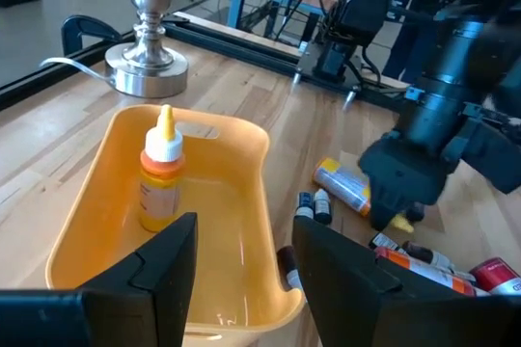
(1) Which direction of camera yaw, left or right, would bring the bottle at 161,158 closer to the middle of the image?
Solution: left
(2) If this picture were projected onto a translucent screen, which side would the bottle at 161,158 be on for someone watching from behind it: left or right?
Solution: right
